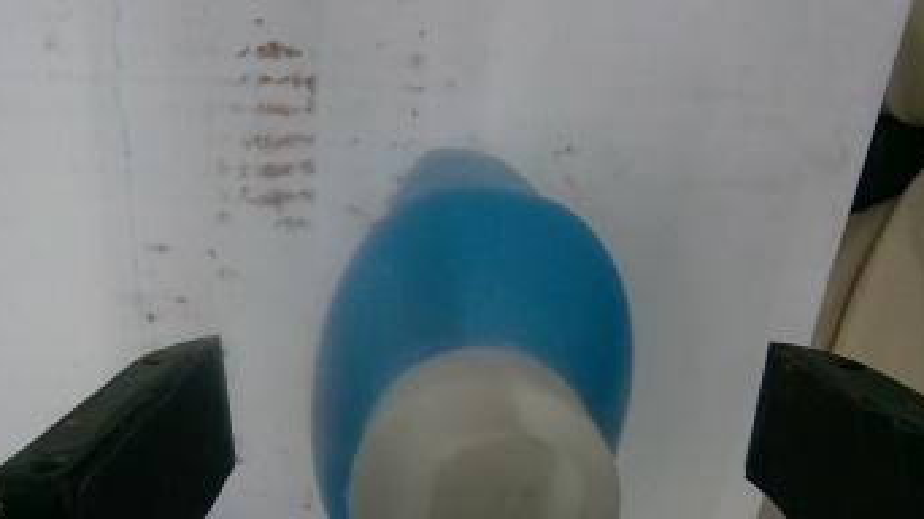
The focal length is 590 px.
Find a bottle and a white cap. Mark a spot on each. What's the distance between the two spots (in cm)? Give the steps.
Bottle: pixel (474, 347), depth: about 7.7 cm
White cap: pixel (482, 504), depth: about 5.9 cm
Gap across the image: about 1.5 cm
Depth gap = 7.7 - 5.9 = 1.8 cm
Straight-line distance = sqrt(gap across the image^2 + depth gap^2) = sqrt(1.5^2 + 1.8^2) = 2.3 cm
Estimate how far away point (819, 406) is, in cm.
8.1
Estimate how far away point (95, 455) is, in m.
0.065
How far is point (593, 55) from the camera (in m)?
0.231
